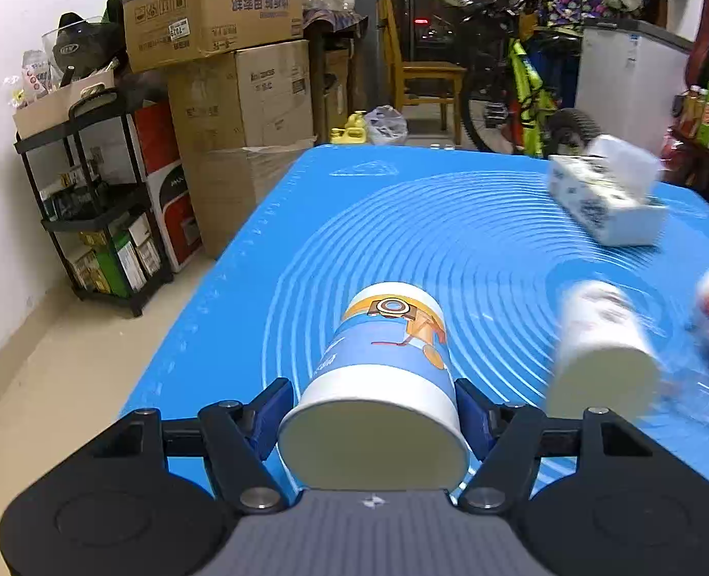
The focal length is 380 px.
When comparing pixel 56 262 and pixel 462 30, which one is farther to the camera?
pixel 462 30

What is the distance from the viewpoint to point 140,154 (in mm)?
867

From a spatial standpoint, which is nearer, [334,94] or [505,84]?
[505,84]

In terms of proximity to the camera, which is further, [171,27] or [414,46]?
[414,46]

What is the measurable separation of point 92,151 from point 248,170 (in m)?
0.52

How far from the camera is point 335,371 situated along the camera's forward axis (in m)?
0.12

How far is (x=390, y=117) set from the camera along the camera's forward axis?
1734 mm

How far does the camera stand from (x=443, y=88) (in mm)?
1964

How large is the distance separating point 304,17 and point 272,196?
0.92 meters

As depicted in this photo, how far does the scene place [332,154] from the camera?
546 millimetres

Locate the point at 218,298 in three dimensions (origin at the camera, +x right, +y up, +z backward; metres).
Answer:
(-0.109, -0.008, -0.295)

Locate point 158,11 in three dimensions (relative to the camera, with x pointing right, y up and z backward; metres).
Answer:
(-0.450, 0.620, -0.608)

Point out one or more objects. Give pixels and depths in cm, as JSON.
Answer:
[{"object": "cup", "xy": [389, 354], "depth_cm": 11.8}]

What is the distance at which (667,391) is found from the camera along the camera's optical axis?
19.0 centimetres

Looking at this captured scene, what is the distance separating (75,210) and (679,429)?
120.9 cm

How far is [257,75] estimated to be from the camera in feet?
2.73

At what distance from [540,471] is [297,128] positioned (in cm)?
112.3

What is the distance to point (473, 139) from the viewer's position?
1.68 meters
